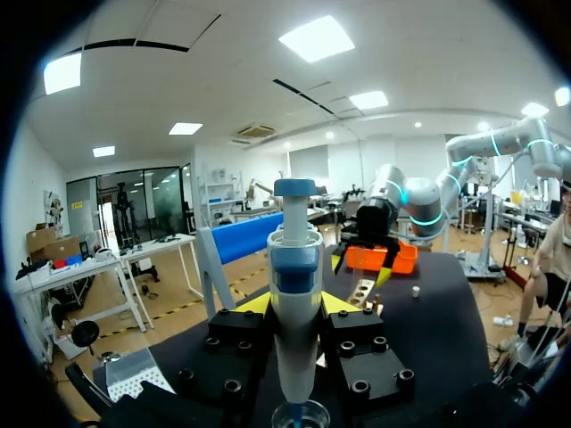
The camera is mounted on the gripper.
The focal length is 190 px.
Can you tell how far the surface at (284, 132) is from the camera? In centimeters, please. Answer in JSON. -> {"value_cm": 455}
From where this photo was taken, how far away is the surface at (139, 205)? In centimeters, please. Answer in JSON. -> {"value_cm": 405}
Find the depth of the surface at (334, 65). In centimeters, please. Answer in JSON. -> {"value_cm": 170}
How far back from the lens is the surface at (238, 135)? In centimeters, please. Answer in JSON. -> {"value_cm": 432}
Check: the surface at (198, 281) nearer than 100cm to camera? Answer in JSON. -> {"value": false}
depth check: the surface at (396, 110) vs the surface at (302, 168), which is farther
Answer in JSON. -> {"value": "surface at (302, 168)"}
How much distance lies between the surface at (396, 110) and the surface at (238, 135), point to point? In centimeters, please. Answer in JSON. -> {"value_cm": 375}
